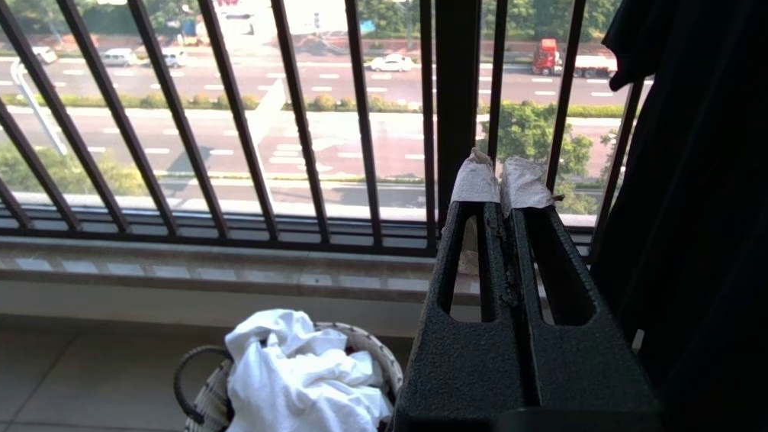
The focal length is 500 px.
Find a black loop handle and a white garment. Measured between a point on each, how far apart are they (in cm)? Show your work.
Black loop handle: pixel (204, 349), depth ≈ 92.8 cm
White garment: pixel (310, 401), depth ≈ 83.1 cm
Offset in the image plane ≈ 23.2 cm
Depth offset = 92.8 - 83.1 = 9.7 cm
Distance = √(offset in the image plane² + depth offset²) = √(23.2² + 9.7²) = 25.1 cm
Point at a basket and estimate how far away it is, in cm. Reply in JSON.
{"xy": [207, 412], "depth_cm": 92.2}
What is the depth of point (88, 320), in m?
1.367
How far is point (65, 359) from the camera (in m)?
1.338
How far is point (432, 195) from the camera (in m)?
1.158
